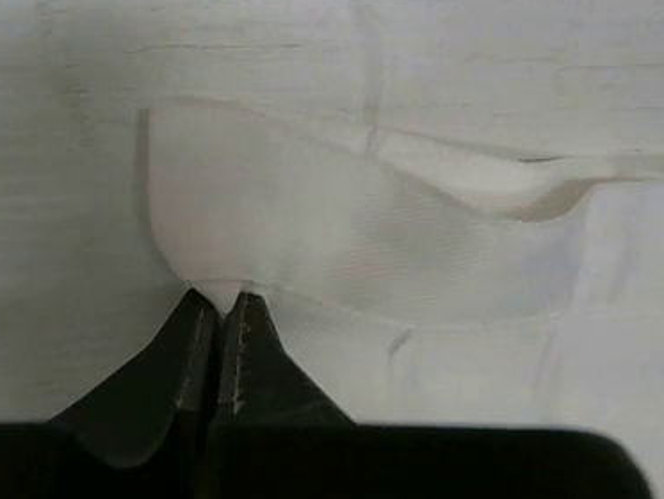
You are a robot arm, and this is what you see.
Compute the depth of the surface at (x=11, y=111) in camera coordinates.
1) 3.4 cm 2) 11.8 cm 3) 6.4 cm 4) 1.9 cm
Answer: 2
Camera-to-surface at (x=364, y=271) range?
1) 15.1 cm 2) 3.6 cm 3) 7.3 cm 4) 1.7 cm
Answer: 1
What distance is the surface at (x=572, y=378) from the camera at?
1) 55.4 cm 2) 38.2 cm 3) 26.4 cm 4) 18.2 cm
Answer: 4
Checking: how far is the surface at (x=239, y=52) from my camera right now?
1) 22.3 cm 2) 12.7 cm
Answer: 2
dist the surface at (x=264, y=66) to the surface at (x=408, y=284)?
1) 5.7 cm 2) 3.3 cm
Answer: 1
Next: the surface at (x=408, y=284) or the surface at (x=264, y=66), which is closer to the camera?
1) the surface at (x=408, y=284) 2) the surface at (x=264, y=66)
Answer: 2
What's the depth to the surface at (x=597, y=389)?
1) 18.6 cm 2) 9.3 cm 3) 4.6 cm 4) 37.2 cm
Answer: 1
